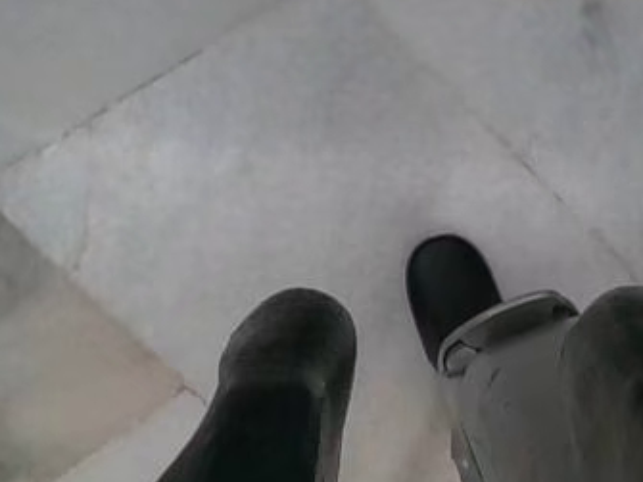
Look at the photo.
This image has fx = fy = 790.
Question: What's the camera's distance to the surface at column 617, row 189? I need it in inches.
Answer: ~23.1 inches

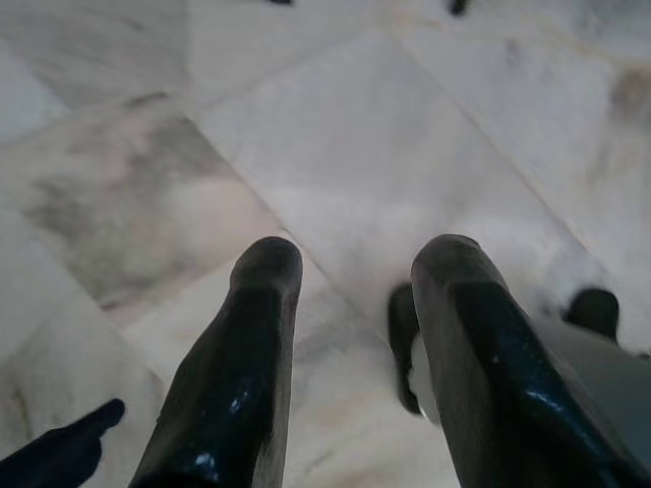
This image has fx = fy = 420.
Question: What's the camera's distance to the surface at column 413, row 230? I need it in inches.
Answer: ~24.0 inches

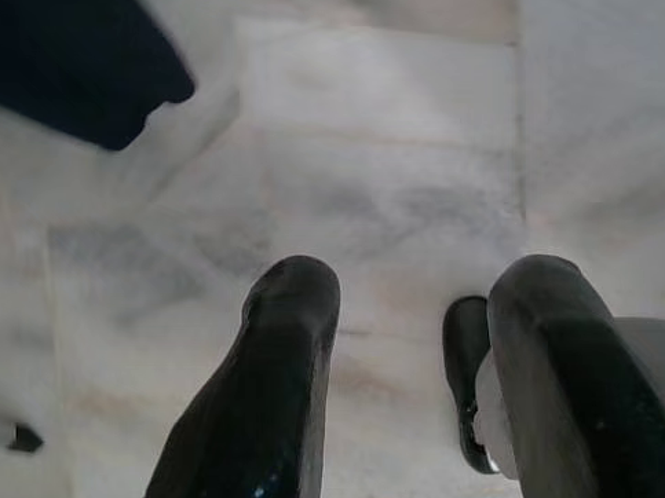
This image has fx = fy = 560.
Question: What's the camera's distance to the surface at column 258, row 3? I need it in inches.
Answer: ~24.0 inches

